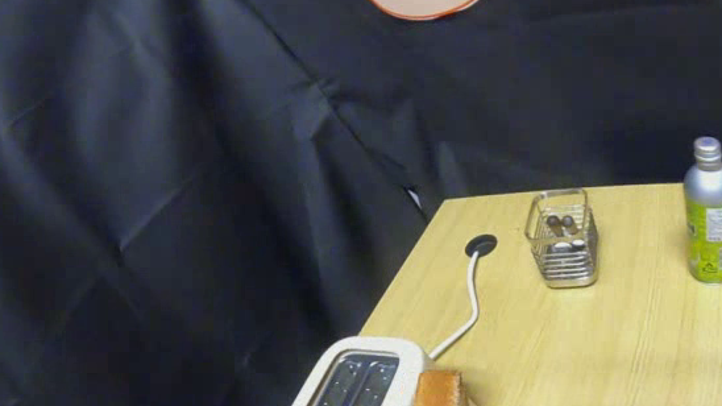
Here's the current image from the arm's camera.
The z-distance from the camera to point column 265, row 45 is 100.8 cm.
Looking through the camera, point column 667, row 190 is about 55.9 cm away.
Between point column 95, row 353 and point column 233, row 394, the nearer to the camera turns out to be point column 95, row 353.
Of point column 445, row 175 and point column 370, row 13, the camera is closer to point column 370, row 13.
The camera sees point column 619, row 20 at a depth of 52.4 cm.
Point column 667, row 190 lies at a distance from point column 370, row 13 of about 68.9 cm.
